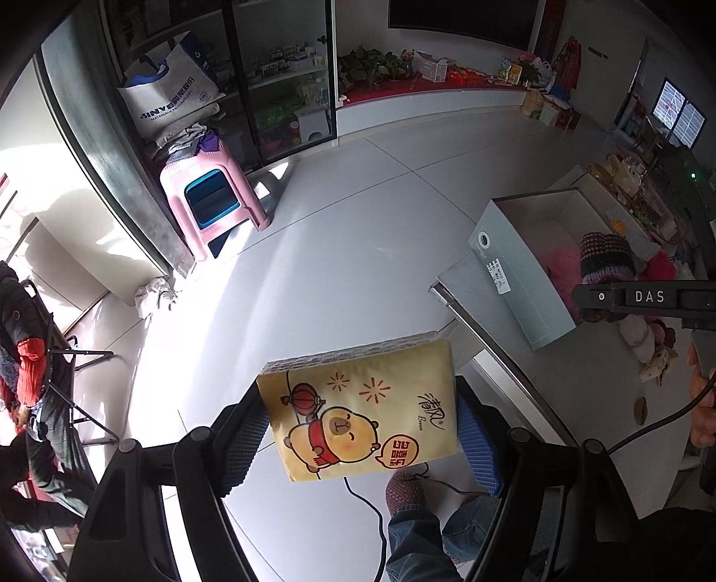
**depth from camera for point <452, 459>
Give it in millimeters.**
Somewhere near 712 mm.

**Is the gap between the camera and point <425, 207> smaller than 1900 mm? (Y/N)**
Y

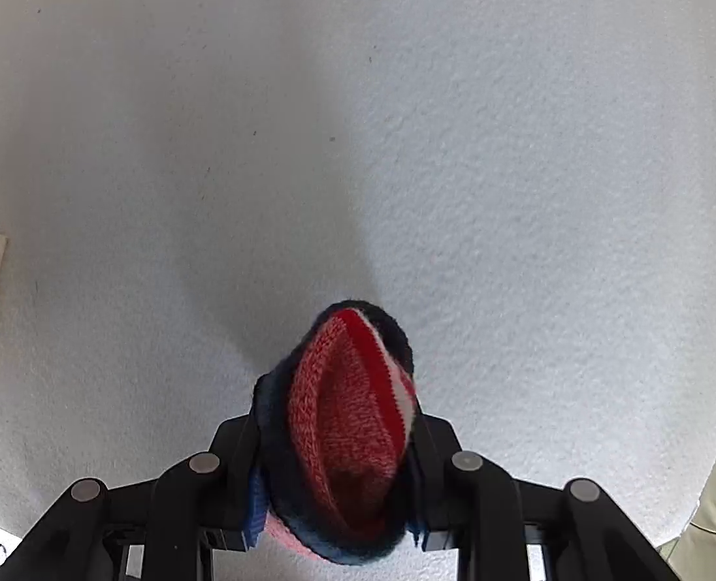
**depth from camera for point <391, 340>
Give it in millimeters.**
Somewhere near 101 mm.

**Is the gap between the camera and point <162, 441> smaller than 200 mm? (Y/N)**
Y

